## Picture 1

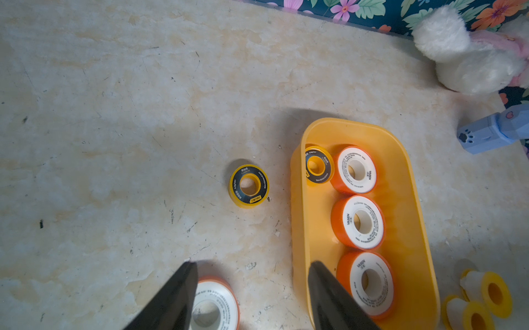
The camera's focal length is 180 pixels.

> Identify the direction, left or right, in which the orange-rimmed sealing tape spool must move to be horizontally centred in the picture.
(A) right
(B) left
B
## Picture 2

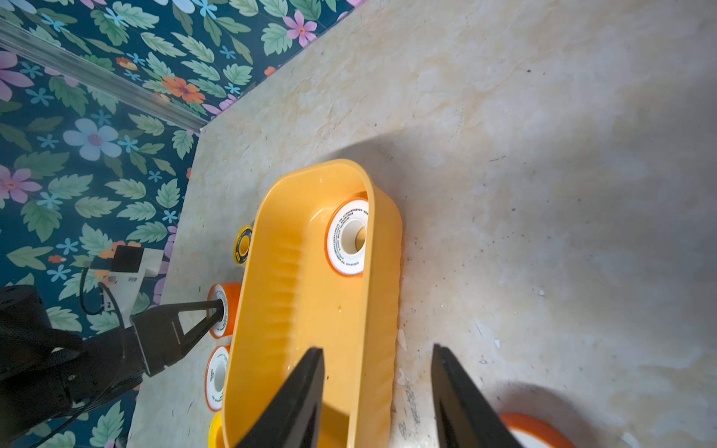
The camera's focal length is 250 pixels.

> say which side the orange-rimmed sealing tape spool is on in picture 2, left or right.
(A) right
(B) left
B
